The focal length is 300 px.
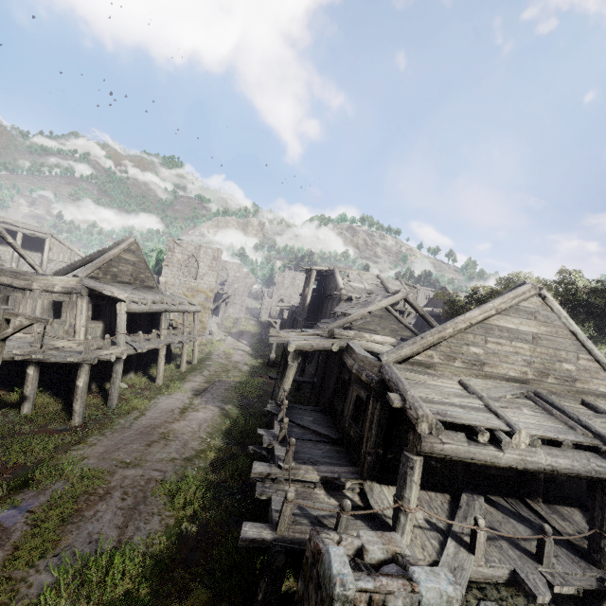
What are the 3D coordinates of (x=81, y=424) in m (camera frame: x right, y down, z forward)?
(-9.09, 5.00, 12.46)

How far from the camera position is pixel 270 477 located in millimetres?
7754

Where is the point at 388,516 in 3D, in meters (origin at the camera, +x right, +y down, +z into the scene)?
(1.94, 4.84, 6.86)

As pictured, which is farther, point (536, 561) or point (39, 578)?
point (536, 561)

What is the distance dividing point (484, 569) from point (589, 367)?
22.8ft

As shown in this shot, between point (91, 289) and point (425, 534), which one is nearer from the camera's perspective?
point (425, 534)

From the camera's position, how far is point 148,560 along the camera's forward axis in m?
6.39

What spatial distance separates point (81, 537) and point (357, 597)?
7271 mm

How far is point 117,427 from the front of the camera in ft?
41.2

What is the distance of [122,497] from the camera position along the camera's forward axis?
8.45 m

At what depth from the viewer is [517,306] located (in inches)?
356

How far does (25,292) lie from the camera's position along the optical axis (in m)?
15.1

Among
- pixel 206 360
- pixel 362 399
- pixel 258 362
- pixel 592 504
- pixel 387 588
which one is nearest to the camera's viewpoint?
pixel 387 588

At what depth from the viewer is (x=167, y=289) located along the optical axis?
34750 millimetres

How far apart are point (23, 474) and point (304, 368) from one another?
16056 mm

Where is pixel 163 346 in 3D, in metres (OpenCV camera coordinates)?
(-8.99, 2.77, 19.50)

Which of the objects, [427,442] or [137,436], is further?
[137,436]

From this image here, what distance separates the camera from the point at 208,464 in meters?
11.2

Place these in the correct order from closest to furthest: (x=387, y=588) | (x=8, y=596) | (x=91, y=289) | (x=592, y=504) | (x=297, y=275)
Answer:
(x=387, y=588), (x=8, y=596), (x=592, y=504), (x=91, y=289), (x=297, y=275)

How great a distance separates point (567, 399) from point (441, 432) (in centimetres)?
579

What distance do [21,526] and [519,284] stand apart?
14.5 meters

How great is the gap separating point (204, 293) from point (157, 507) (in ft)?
95.2

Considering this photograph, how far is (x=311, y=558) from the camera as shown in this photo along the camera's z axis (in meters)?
3.91
